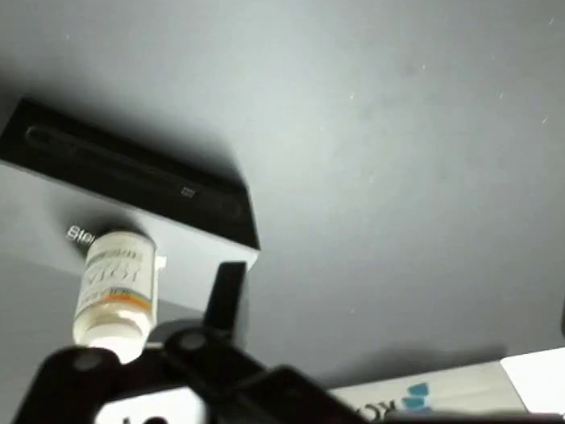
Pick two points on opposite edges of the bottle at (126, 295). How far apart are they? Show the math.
Physical span ≈ 5.2 cm
Opposite edges: (80, 287), (157, 302)
Apparent span = √((157 - 80)² + (302 - 287)²) = 78 px
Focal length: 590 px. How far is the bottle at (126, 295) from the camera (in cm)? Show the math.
Depth = focal length × physical span / apparent span = 590 × 5.2 / 78 = 39.3 cm
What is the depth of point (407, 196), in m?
0.58
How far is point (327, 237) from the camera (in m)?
0.59
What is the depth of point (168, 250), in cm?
44.4
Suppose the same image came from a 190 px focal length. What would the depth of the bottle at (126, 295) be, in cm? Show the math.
Depth = focal length × physical span / apparent span = 190 × 5.2 / 78 = 12.7 cm
